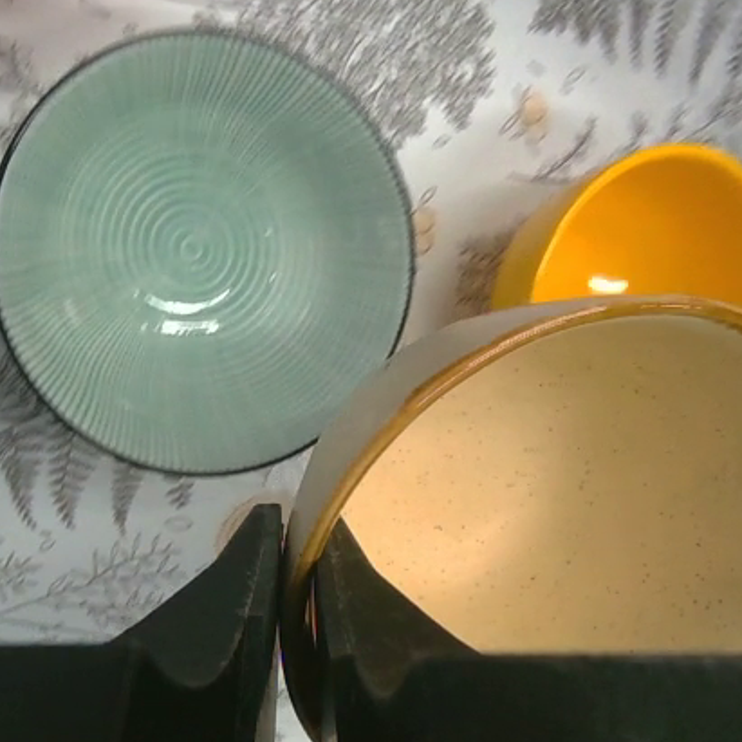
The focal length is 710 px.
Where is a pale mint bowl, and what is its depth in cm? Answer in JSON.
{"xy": [199, 242], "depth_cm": 22.0}
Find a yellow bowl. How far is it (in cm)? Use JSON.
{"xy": [676, 219], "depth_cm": 25.6}
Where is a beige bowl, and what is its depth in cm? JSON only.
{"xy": [584, 475], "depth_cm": 17.0}
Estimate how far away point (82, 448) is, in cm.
24.0
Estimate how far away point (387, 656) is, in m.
0.073
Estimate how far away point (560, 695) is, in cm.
3.2
